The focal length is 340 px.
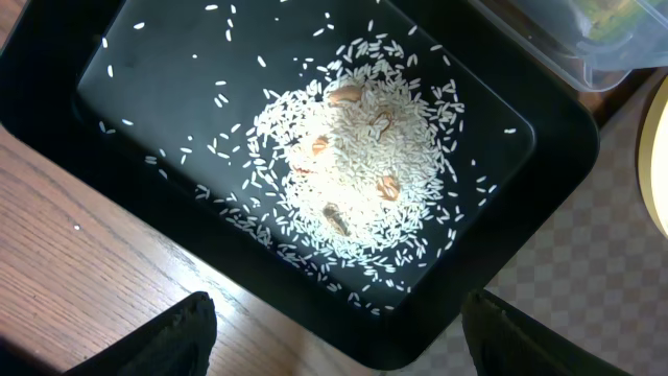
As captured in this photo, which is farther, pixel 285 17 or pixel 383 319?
pixel 383 319

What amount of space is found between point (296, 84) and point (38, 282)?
0.224 metres

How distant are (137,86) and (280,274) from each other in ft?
0.474

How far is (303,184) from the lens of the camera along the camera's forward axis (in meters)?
0.214

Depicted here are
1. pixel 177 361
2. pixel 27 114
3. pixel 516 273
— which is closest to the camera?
pixel 177 361

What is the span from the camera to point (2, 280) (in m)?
0.230

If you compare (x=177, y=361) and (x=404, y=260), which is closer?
(x=177, y=361)

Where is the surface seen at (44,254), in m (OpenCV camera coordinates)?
(-0.197, 0.044, 0.226)

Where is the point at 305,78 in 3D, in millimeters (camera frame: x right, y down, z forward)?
(-19, -65, 201)

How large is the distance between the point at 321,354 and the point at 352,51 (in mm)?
209

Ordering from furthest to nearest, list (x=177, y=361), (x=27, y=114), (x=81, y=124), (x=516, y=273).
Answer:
1. (x=516, y=273)
2. (x=81, y=124)
3. (x=27, y=114)
4. (x=177, y=361)

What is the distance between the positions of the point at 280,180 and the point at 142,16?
0.404 feet

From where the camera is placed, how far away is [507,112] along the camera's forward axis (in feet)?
0.681

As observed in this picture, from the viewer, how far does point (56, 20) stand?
0.170m

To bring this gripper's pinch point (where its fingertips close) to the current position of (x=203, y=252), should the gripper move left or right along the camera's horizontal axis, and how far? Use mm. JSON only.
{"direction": "left", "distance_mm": 74}

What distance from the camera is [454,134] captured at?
0.688 feet

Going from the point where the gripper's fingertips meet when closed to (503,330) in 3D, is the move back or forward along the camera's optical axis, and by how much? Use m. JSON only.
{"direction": "back", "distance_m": 0.021}

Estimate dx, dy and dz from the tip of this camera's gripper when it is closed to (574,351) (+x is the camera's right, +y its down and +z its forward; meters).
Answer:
(0.044, -0.004, -0.035)

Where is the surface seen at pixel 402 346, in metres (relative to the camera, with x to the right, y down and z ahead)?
(0.041, 0.099, 0.213)

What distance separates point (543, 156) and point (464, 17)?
98mm

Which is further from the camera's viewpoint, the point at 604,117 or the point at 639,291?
the point at 639,291

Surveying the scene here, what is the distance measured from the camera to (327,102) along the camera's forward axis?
0.203 meters

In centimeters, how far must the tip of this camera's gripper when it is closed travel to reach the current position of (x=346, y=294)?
14.4

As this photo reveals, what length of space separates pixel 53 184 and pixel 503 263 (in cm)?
28.1

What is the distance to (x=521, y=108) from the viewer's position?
0.203 meters

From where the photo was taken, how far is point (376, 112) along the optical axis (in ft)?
0.664

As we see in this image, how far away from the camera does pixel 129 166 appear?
20.8 centimetres
